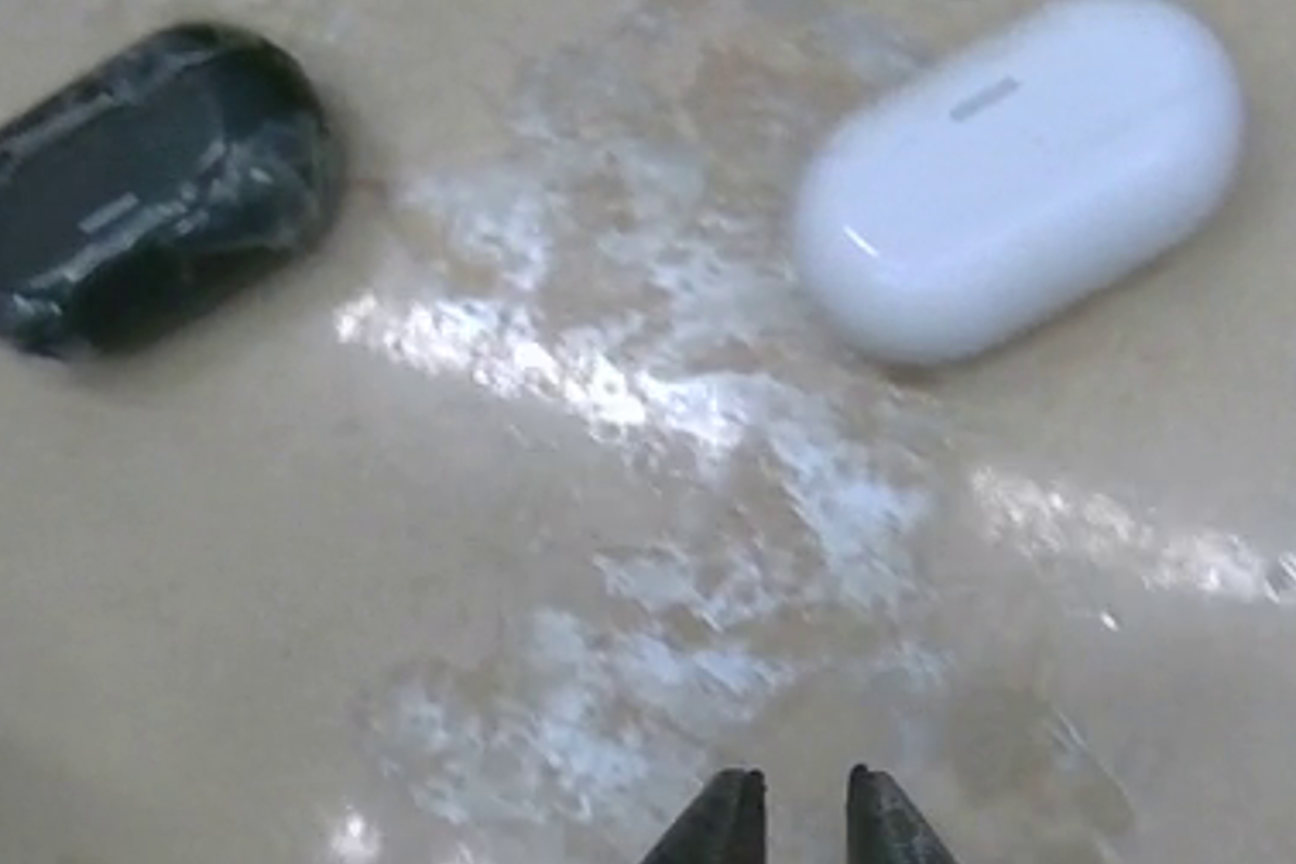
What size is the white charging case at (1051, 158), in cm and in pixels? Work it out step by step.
Actual size ≈ 6.5 cm
Opposite edges: (810, 295), (1228, 59)
Apparent size = √((1228 − 810)² + (295 − 59)²) = 480 px
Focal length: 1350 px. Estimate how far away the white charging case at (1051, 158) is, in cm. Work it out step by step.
Distance = focal length × actual size ÷ apparent size = 1350 × 6.5 ÷ 480 = 18.3 cm
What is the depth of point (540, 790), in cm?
21.7
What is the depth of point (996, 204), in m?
0.183
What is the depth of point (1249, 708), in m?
0.201
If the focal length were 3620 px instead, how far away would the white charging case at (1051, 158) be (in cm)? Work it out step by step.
Distance = focal length × actual size ÷ apparent size = 3620 × 6.5 ÷ 480 = 49.0 cm
